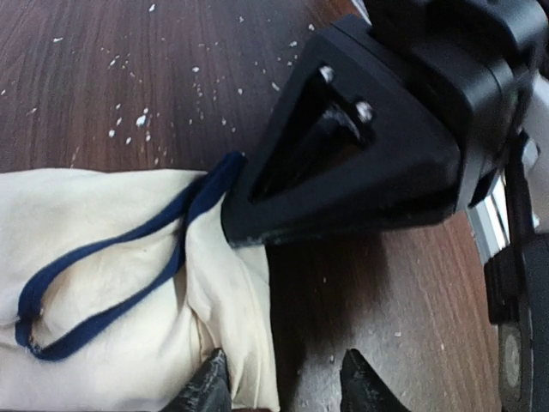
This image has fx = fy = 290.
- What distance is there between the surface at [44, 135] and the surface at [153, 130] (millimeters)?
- It comes to 60 millimeters.
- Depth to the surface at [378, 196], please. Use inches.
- About 2.9 inches from the camera.
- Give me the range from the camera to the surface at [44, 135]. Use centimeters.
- 10.6 centimeters from the camera.
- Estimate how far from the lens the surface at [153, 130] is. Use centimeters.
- Maybe 12.3 centimeters.
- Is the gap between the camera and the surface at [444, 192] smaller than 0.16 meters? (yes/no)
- Yes.
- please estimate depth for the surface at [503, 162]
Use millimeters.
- It's about 79 millimeters away.
